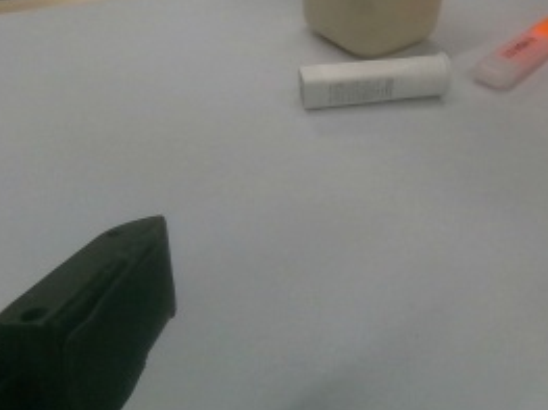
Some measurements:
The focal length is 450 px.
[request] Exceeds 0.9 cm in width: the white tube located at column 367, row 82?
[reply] yes
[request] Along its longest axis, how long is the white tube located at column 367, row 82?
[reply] 8.8 cm
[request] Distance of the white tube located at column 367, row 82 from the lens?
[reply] 25.9 cm
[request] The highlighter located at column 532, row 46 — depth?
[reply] 31.2 cm
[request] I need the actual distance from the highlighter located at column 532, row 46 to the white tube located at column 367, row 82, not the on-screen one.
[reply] 13.6 cm
